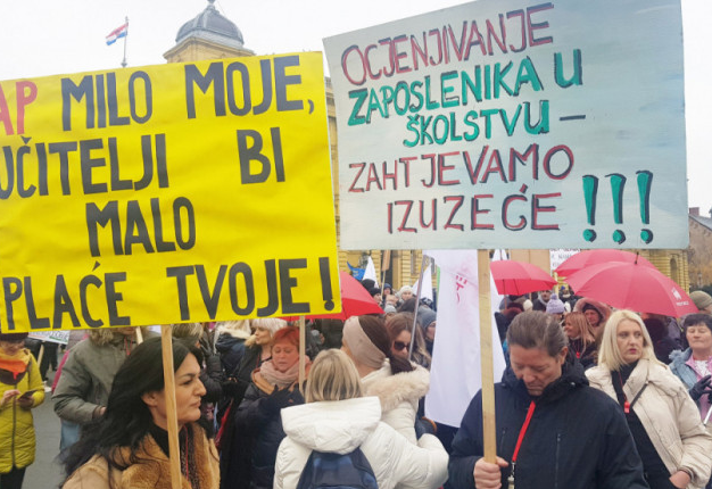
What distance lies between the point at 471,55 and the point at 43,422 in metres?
7.81

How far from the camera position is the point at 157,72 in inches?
101

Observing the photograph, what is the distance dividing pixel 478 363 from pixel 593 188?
1.65m

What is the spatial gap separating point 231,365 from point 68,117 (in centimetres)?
303

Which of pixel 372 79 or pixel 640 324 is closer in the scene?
pixel 372 79

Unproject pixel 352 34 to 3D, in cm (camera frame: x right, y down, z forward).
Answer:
(-2, -112, 313)

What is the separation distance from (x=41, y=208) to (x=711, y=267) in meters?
67.8

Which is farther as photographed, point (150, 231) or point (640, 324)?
point (640, 324)

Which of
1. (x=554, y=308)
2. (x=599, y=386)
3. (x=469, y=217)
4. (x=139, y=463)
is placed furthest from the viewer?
(x=554, y=308)

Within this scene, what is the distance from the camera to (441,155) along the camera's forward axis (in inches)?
112

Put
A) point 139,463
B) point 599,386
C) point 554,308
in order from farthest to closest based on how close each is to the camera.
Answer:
point 554,308
point 599,386
point 139,463

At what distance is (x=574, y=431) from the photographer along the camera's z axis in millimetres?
2458

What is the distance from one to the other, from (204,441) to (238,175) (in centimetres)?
118

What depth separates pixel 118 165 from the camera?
2.51 metres

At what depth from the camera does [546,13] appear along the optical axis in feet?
8.54

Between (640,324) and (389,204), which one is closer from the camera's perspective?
(389,204)

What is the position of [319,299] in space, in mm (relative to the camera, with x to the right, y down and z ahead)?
(-152, 227, 2429)

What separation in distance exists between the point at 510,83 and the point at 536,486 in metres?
1.76

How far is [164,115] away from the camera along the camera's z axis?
100.0 inches

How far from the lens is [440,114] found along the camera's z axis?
2874 mm

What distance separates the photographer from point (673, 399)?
3429 mm

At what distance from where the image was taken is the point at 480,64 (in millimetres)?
2786

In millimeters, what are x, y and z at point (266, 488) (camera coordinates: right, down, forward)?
(-542, 1480, 3591)
